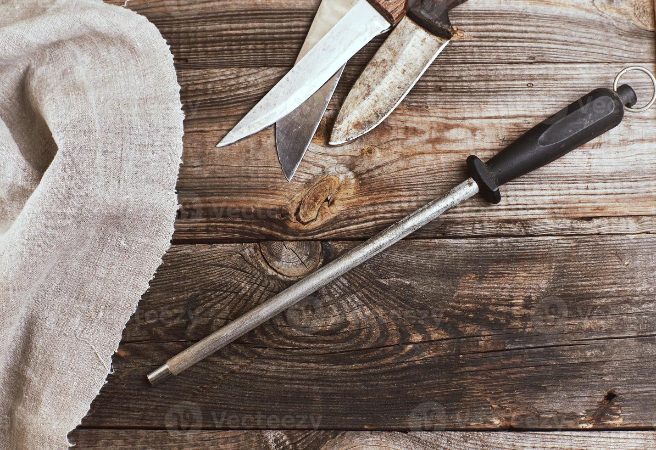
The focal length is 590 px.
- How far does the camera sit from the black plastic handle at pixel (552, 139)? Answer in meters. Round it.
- It's roughly 0.35 meters from the lens.
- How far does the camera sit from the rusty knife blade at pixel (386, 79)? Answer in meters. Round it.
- It's roughly 0.37 meters from the lens.
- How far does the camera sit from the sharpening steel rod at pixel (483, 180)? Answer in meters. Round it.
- It's roughly 0.35 meters from the lens.
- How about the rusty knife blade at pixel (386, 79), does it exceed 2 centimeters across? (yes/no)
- Yes.
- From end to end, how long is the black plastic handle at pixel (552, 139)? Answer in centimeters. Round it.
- Roughly 11 centimeters.
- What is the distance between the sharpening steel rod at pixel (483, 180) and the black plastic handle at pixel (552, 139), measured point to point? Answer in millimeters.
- Straight line: 48 millimeters.
